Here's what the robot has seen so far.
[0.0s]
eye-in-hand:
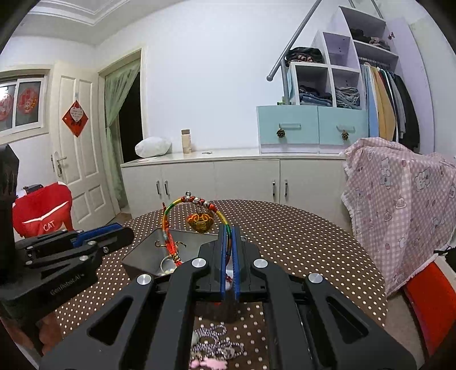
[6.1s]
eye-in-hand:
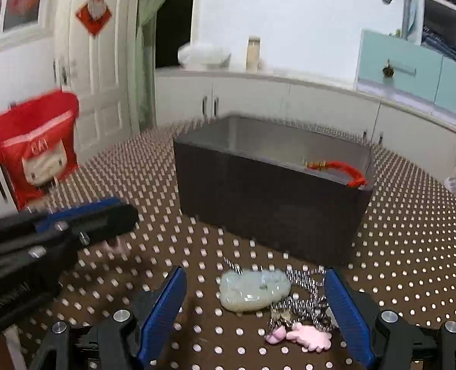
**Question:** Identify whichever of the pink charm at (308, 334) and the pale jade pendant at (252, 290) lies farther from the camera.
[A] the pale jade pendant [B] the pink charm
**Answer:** A

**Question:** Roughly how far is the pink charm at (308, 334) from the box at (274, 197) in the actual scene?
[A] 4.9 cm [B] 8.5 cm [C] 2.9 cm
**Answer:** B

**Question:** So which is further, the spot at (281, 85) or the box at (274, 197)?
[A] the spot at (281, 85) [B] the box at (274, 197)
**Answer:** A

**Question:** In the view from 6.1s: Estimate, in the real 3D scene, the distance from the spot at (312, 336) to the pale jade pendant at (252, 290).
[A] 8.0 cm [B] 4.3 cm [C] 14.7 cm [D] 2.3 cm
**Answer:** B

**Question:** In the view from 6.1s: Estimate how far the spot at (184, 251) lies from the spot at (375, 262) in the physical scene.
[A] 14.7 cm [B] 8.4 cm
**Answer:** A

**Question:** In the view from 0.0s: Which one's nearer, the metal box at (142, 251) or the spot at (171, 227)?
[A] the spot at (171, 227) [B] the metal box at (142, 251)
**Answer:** B

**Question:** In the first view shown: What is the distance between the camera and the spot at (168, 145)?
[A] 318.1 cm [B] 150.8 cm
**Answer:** B

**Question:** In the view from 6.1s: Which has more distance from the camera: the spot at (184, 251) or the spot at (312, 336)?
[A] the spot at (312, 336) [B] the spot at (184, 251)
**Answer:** B

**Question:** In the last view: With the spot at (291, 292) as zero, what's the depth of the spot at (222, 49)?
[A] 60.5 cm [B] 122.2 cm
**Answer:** B

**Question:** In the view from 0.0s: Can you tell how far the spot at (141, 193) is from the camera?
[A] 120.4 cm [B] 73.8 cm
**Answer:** A

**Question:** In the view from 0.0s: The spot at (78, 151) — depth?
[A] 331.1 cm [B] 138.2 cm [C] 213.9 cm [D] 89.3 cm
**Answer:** B

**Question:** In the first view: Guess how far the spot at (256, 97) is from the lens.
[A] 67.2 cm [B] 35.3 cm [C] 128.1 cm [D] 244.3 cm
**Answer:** C

